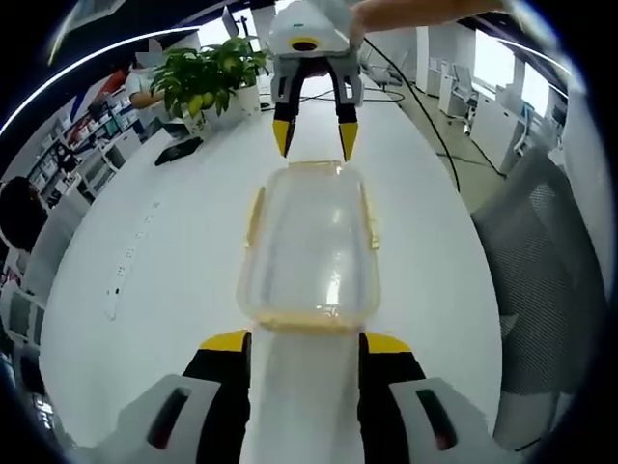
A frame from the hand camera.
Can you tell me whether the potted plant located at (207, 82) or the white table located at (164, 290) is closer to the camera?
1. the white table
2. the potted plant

1. the white table

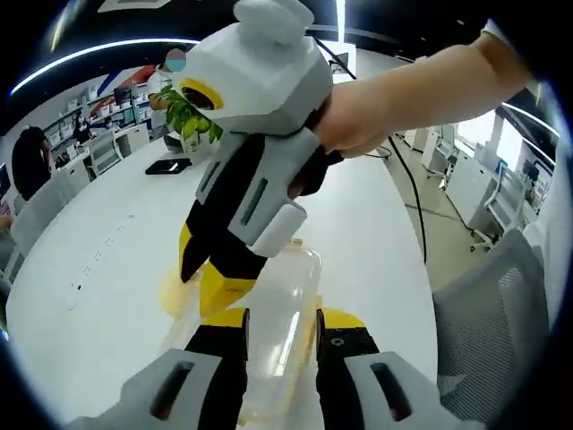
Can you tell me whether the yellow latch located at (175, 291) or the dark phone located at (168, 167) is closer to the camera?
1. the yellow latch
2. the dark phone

1. the yellow latch

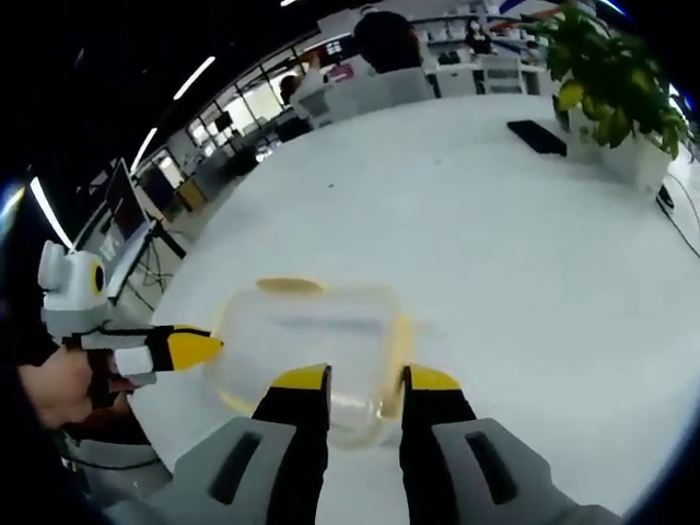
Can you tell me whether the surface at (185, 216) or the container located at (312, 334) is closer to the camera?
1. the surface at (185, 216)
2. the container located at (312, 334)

2. the container located at (312, 334)

